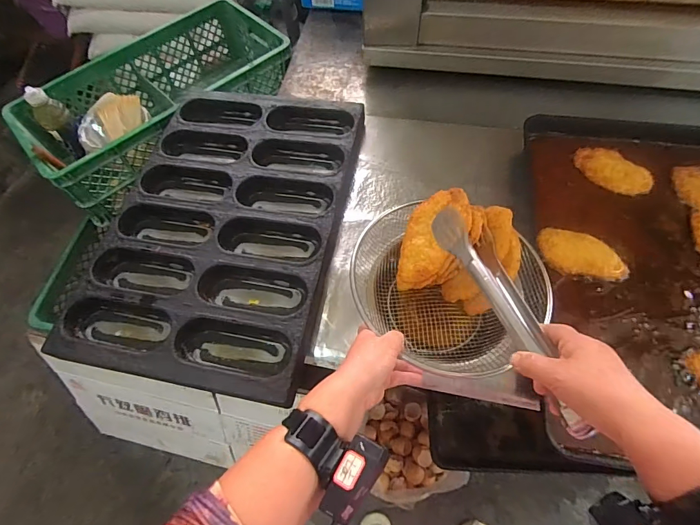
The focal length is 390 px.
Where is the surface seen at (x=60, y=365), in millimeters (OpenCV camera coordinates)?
(-766, 272, 1038)

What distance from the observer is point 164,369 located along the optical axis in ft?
1.930

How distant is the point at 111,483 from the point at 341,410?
4.057 feet

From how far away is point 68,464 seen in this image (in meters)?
1.204

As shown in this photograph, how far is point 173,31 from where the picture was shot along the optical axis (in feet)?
3.611

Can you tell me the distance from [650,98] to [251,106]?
0.896 meters

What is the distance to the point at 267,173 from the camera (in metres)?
0.758

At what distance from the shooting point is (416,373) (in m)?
0.497

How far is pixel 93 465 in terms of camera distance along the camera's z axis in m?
1.214

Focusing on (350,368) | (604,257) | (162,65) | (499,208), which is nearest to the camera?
(350,368)

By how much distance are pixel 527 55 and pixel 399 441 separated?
0.949 metres

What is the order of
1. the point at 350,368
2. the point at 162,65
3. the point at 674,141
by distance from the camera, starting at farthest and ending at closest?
the point at 162,65 > the point at 674,141 > the point at 350,368

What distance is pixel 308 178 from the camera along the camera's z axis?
750 mm

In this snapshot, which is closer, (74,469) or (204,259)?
(204,259)

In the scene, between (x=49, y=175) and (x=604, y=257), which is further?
(x=49, y=175)

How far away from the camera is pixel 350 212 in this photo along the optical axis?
75.3 cm

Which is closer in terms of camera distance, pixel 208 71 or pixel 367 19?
pixel 367 19

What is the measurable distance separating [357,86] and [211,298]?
63.0 cm

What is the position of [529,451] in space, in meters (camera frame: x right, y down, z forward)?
(0.303, 0.318, 0.673)

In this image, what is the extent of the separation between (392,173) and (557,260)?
0.338m

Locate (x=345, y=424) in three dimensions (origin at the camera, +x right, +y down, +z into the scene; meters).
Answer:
(-0.005, 0.155, 0.380)

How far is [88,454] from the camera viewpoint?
121.8 cm

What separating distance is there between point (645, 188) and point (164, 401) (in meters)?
1.199
